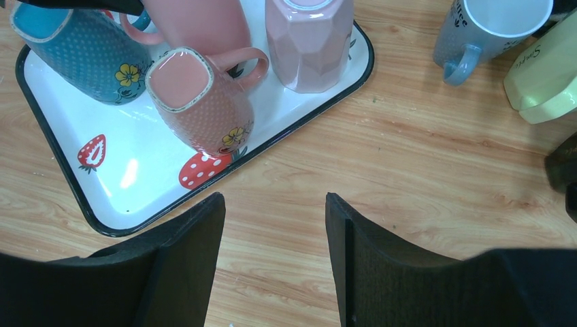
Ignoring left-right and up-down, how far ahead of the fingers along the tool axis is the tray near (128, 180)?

about 10.9 centimetres

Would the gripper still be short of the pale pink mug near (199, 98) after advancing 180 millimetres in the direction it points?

nope

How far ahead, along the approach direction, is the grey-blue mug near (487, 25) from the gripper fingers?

about 16.5 centimetres

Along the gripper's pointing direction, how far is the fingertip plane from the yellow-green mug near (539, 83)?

about 13.7 centimetres

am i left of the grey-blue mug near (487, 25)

yep

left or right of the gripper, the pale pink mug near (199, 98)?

left

